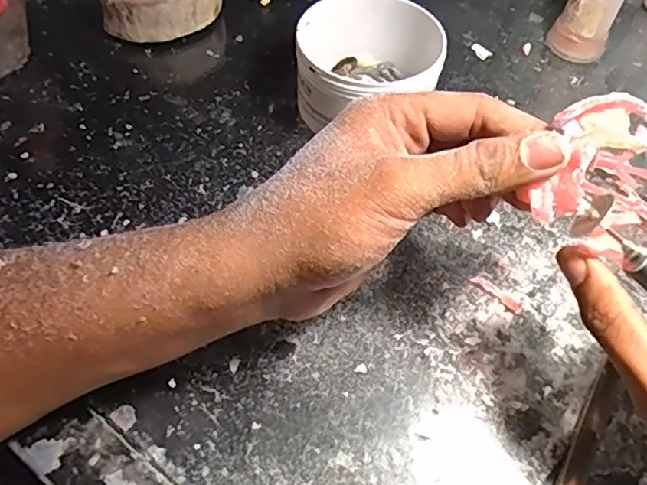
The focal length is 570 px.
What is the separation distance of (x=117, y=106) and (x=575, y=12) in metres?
0.336

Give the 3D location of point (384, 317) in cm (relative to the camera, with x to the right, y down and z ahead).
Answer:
(3.3, 3.9, 30.5)

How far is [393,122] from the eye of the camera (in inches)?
9.26

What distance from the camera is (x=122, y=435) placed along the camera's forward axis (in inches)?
10.74

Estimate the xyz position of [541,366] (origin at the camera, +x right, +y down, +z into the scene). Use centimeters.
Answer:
(11.1, 6.2, 29.5)

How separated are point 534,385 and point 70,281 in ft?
0.721

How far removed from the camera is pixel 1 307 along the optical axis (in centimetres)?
22.3

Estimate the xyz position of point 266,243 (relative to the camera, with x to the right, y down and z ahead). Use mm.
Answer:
(-22, 0, 217)

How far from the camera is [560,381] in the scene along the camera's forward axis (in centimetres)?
29.1

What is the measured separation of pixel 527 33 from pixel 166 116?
29.2 centimetres

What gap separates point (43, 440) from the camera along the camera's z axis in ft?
0.886

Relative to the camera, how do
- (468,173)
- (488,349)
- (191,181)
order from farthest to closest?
(191,181) > (488,349) > (468,173)

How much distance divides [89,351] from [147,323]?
26mm

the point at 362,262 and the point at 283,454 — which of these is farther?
the point at 283,454

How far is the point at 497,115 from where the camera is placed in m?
0.232

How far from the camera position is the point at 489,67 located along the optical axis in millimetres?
423

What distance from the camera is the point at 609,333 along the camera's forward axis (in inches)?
8.48

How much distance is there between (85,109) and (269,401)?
24.0 centimetres

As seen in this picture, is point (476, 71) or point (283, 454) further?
point (476, 71)

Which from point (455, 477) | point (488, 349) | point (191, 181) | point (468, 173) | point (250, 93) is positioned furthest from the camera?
point (250, 93)

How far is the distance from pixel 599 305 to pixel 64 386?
0.213 meters

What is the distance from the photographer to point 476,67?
0.422 metres

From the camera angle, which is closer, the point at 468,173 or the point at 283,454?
the point at 468,173
